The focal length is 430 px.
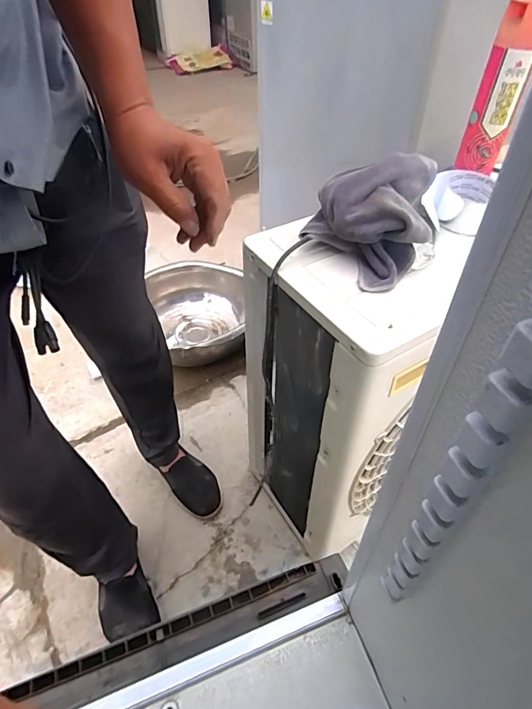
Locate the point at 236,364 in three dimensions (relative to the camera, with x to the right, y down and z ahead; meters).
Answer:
(-0.096, 0.031, 1.414)

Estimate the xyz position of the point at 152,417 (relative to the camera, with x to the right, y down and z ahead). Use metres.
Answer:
(-0.251, 0.137, 0.979)

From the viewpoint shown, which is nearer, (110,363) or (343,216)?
(343,216)

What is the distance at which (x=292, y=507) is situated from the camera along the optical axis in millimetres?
970

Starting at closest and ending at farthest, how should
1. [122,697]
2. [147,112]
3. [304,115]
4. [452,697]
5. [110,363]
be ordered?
[147,112], [452,697], [122,697], [110,363], [304,115]

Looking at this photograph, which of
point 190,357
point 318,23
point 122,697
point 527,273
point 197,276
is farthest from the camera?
point 197,276

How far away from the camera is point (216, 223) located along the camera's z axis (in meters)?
0.405

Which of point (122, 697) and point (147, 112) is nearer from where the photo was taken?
point (147, 112)

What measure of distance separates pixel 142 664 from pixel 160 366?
19.01 inches

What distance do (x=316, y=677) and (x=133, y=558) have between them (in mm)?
529

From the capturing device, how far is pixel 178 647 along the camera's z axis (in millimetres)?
646

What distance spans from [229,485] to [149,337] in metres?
0.490

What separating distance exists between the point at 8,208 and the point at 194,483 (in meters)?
0.803

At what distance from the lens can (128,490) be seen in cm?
114.2

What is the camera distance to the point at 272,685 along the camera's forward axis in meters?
0.573

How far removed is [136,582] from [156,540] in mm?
122

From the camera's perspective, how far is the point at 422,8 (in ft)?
2.360

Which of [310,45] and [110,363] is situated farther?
[310,45]

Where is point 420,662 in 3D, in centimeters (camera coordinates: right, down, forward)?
(18.6, 36.8, 53.2)

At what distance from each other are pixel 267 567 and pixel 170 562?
225 millimetres

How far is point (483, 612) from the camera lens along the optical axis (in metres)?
0.478

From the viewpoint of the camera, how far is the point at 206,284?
4.851 feet

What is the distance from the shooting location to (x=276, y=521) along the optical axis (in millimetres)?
1071
